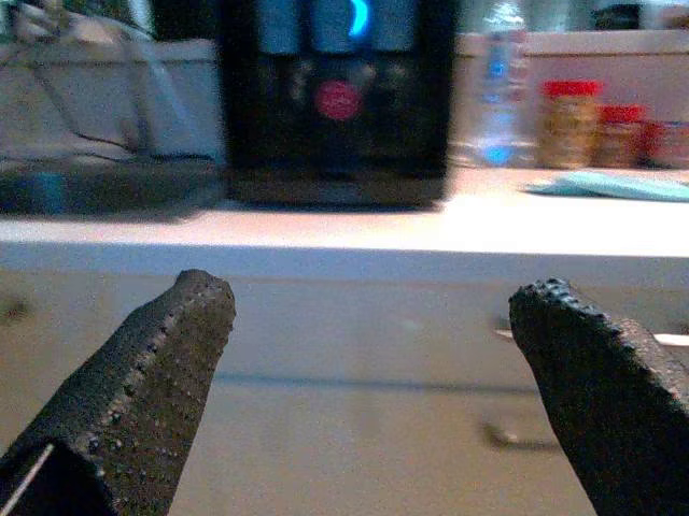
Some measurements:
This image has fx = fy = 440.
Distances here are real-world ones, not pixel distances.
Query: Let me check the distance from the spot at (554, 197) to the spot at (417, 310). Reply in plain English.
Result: Around 10.5 inches.
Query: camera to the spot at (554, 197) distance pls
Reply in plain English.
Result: Its depth is about 21.1 inches.
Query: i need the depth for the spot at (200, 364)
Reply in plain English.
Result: I'd estimate 3.3 inches.
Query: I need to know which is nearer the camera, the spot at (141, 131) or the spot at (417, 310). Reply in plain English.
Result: The spot at (417, 310) is in front.
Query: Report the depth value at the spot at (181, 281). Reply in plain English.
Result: Approximately 3.5 inches.
